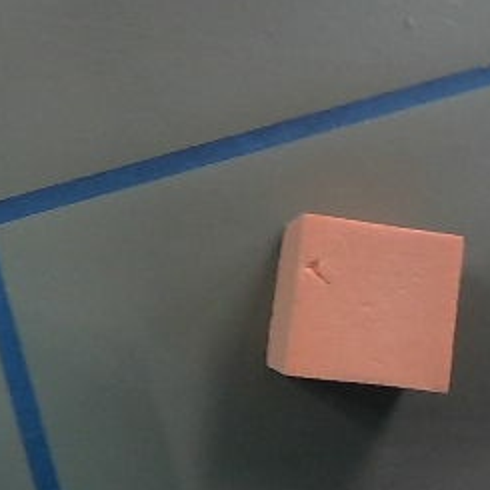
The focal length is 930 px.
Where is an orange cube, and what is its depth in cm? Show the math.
Pixel: (367, 293)
Edges: (357, 383), (375, 224)
Apparent size = sqrt((375 - 357)^2 + (383 - 224)^2) = 160 px
Real size ≈ 5.9 cm
Depth = focal length * real size / apparent size = 930 * 5.9 / 160 = 34.3 cm
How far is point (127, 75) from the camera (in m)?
0.40
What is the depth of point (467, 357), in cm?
40.9
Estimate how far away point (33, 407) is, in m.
0.39
